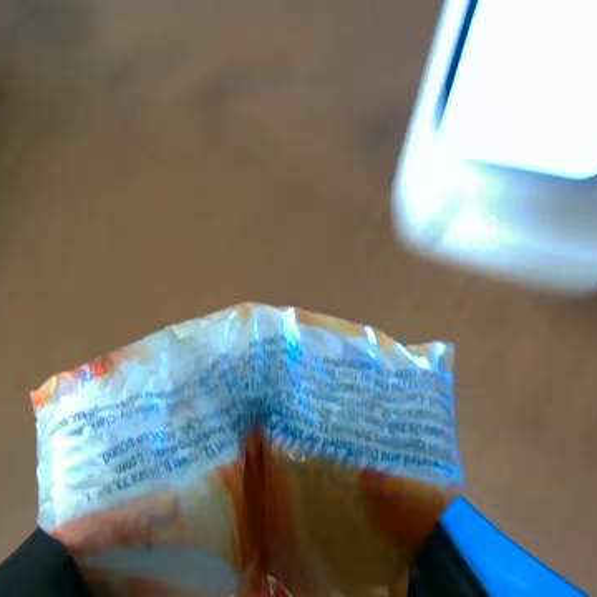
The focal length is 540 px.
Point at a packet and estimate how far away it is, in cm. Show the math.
Pixel: (249, 458)
Opposite edges: (38, 450), (456, 450)
Size in the image = 456 − 38 = 418 px
Physical size ≈ 5.6 cm
Depth = focal length × physical size ÷ size in the image = 540 × 5.6 ÷ 418 = 7.2 cm
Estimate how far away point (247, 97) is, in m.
0.332
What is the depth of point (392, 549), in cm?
7.0
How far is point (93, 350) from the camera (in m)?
0.339
